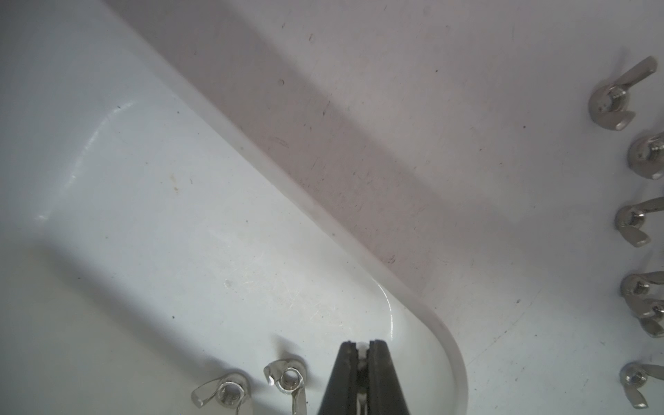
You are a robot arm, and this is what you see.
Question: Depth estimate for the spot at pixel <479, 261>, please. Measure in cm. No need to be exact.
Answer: 15

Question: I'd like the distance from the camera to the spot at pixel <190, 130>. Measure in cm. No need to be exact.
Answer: 13

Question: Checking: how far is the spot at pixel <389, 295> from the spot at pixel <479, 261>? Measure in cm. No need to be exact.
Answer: 6

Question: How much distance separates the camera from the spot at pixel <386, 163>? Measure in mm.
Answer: 138

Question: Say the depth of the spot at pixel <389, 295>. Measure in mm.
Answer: 146

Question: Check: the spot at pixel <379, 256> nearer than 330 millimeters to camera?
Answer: yes

